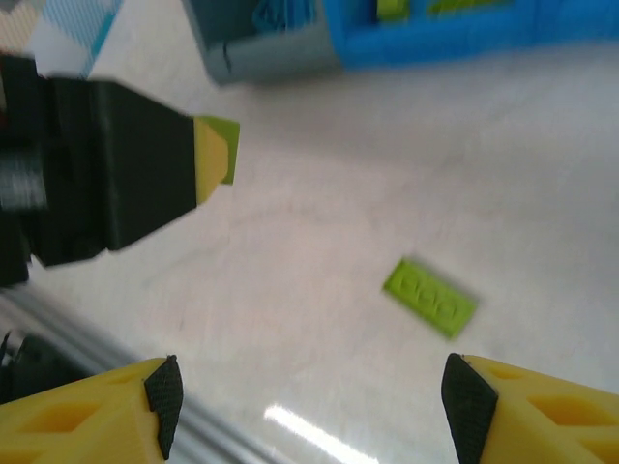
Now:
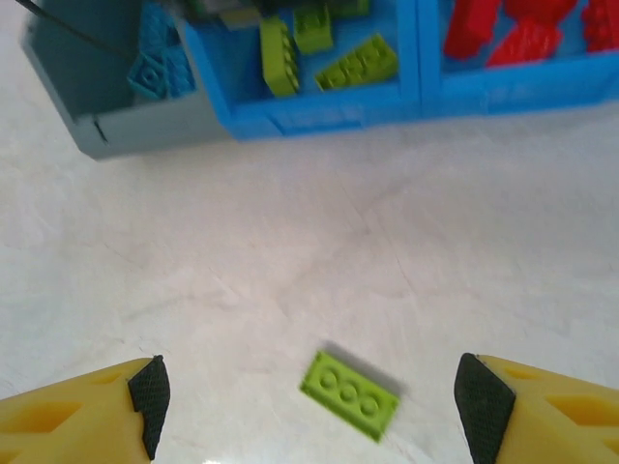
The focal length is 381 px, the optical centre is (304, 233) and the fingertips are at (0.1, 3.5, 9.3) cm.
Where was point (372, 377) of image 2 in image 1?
[450, 286]
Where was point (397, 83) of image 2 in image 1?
[511, 7]
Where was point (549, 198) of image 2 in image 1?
out of view
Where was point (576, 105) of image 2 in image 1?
out of view
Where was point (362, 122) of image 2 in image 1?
[470, 47]
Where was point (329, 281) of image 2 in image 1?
[419, 200]
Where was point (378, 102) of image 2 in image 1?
[489, 24]
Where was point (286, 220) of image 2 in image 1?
[384, 144]
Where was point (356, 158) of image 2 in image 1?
[460, 84]
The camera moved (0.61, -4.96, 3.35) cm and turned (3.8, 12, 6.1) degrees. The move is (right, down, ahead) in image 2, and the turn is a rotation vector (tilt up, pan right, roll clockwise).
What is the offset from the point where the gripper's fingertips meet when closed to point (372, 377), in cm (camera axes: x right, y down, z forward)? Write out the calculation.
In image 1: (450, 286)
Lens distortion: small
Corrected for the turn = (450, 286) rotated by (-3.8, -12, -6.1) degrees = (371, 297)
Disparity in y = 297 − 377 = -80 px
Pixels from centre = 297 − 233 = 64 px
Depth = (focal length × move down − pixels from centre × move ahead) / disparity = (381 × (-4.96) − 64 × 3.35) / (-80) = (-1889.76 − 214.4) / (-80) = -2104.16 / (-80) = 26.3 cm
Right of the camera = (x − centre x) × depth / focal length = (372 − 304) × 26.3 / 381 = 4.7 cm
Down from the camera = (y − centre y) × depth / focal length = (377 − 233) × 26.3 / 381 = 9.9 cm
From the fingertips = (right, down, depth) − fingertips = (4.7, 9.9, 26.3) − (0.1, 3.5, 9.3) = (4.6, 6.4, 17.0) cm
Would the fingertips close on that exact spot? no
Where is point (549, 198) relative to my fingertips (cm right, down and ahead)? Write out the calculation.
In image 1: out of view, so can't triangulate
Estimated depth ≈ 26.0 cm
Right of the camera ≈ 16.9 cm
Down from the camera ≈ -2.4 cm
From the fingertips = (right, down, depth) − fingertips = (16.9, -2.4, 26.0) − (0.1, 3.5, 9.3) = (16.8, -5.9, 16.7) cm
Would the fingertips close on that exact spot? no
